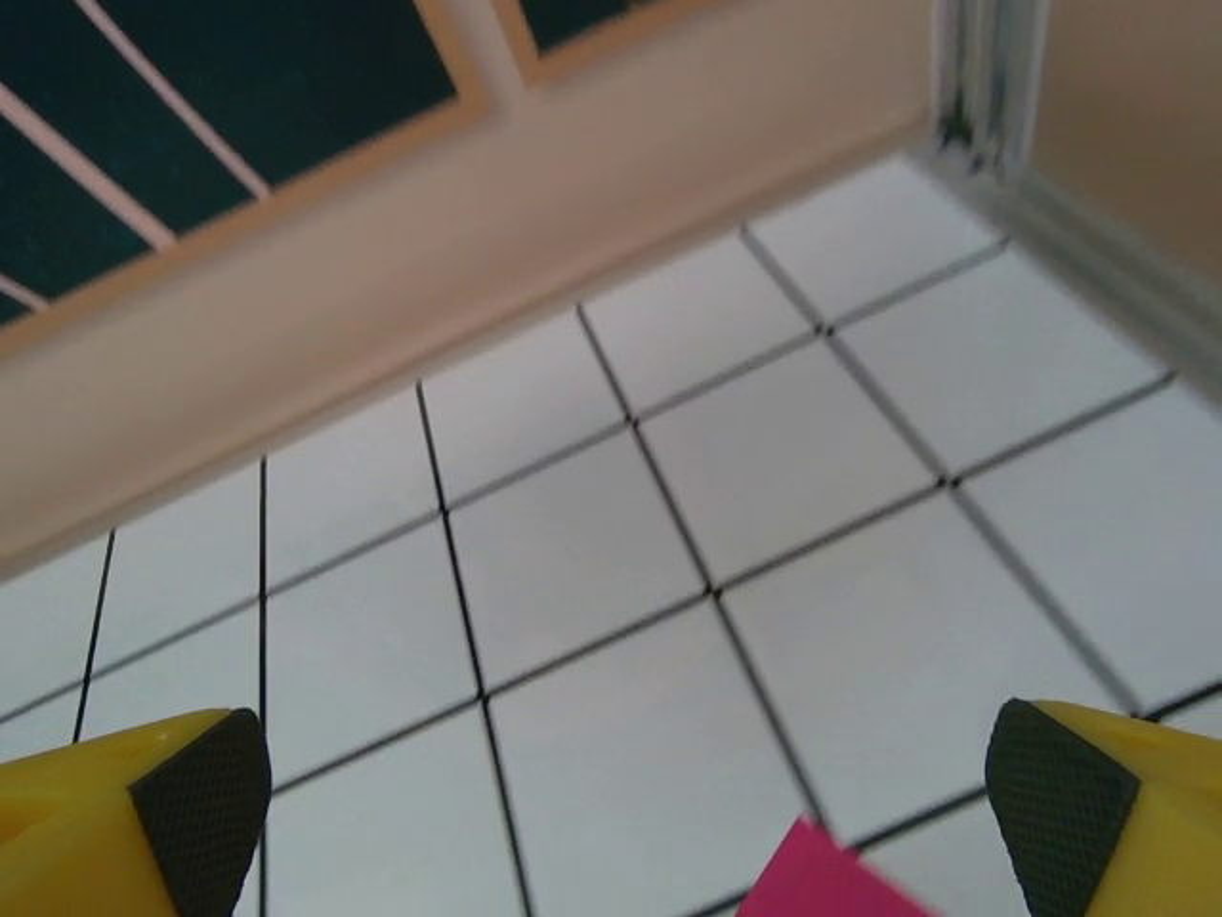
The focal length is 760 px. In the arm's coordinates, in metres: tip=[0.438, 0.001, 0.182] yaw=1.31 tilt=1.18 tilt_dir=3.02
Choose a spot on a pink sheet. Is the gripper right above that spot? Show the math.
Pink sheet: pixel (821, 885)
Where the gripper would land: below the picture
Error right in the picture ~ 0.006 m
Error up in the picture ~ 0.014 m
Picture right, in the arm's axes = (cos(yaw), sin(yaw)) = (cos(1.31), sin(1.31)) = (0.258, 0.966)
Picture up, in the arm's axes = (-sin(yaw), cos(yaw)) = (-0.966, 0.258)
Move = error right * picture right + error up * picture up = 0.006 * (0.258, 0.966) + 0.014 * (-0.966, 0.258) = (-0.012, 0.009) m
Goal = tip + move = (0.438, 0.001) + (-0.012, 0.009) = (0.426, 0.010) m
Distance to move = sqrt((-0.012)**2 + 0.009**2) = 0.015 m
Lined up (within 0.02 m)? 0.015 < 0.02, so yes
